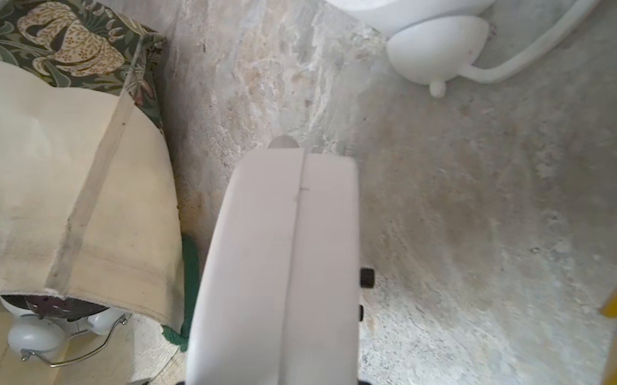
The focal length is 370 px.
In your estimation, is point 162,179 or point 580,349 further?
point 162,179

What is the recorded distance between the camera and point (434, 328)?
0.168 m

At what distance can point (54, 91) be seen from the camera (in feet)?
0.795

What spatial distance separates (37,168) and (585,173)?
27.6 cm

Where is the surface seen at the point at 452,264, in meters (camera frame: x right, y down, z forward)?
(0.060, 0.028, 0.162)

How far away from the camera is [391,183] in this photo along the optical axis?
0.180 metres

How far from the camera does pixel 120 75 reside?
0.279m

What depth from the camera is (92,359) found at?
35.1cm

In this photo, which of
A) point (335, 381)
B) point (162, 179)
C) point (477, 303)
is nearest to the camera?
point (335, 381)

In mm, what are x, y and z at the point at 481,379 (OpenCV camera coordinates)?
(69, 71, 156)

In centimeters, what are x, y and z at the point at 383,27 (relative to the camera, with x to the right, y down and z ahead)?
(3.0, -6.3, 15.3)

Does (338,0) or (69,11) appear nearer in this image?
(338,0)

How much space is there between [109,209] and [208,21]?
156 millimetres

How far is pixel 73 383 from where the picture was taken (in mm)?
337

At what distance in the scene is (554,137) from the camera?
0.137 meters

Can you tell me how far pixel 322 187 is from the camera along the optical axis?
100 mm

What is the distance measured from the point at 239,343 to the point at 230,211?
30mm

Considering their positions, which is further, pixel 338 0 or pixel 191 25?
pixel 191 25

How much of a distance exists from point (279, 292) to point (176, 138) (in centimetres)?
27.6

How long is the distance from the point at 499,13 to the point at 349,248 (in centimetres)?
11.5

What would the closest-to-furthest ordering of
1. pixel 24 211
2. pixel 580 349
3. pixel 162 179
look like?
1. pixel 580 349
2. pixel 24 211
3. pixel 162 179

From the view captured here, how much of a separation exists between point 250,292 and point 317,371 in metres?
0.021

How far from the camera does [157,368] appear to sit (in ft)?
1.089
